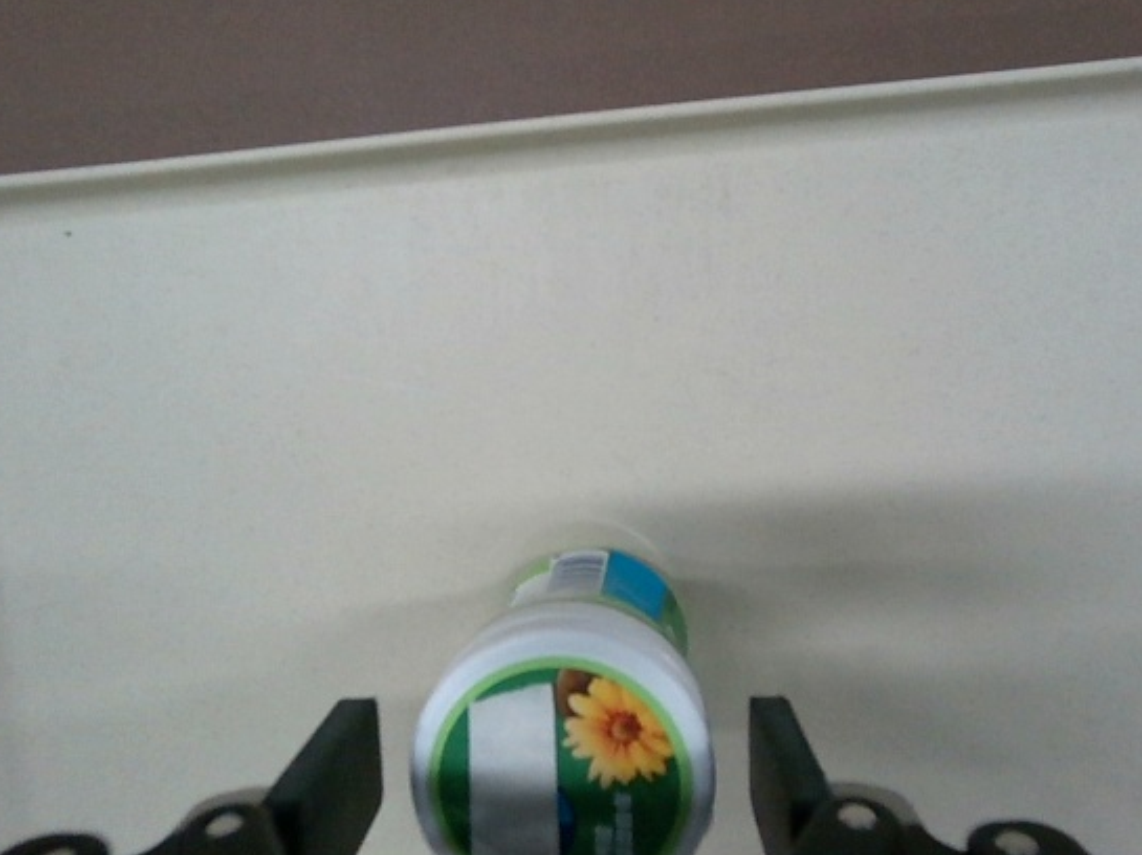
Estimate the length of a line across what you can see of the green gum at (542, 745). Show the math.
Actual size ≈ 5.5 cm
Edge pixels: (412, 776), (704, 708)
Apparent size = √((704 - 412)² + (776 - 708)²) = 300 px
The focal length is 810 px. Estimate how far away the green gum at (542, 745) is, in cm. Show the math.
Distance from the camera = focal length × actual size / apparent size = 810 × 5.5 / 300 = 14.8 cm
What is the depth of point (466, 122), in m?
0.219
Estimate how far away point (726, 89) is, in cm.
21.5
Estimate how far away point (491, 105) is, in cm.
21.8
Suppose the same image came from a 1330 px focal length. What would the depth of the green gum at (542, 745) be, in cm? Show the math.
Distance from the camera = focal length × actual size / apparent size = 1330 × 5.5 / 300 = 24.4 cm
